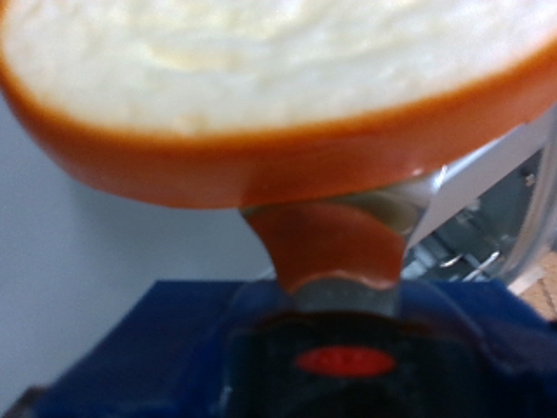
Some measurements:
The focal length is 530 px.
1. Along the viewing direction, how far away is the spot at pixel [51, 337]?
6.3 in
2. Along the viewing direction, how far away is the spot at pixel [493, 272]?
11.9 in
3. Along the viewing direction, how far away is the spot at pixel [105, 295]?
6.5 in
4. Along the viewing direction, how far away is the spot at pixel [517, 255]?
10.9 in
